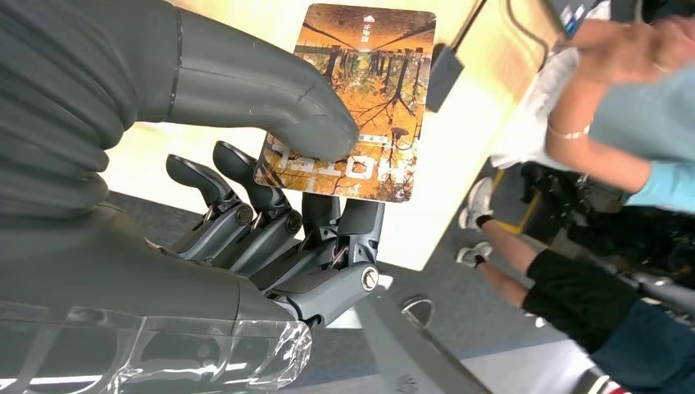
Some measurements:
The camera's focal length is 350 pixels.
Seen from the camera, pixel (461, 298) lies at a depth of 225.8 centimeters.
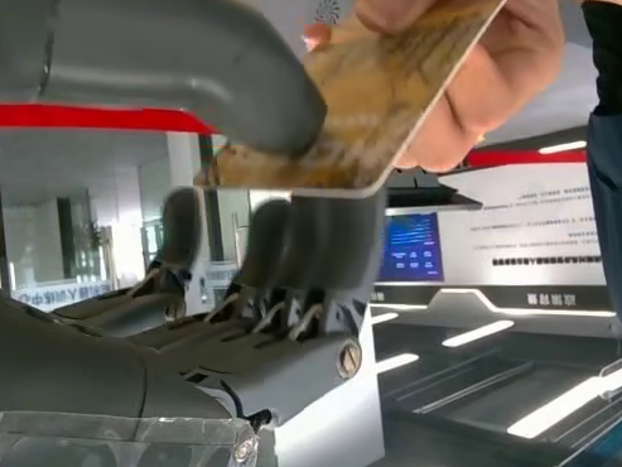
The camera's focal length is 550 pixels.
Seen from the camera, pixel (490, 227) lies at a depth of 701.5 centimeters.
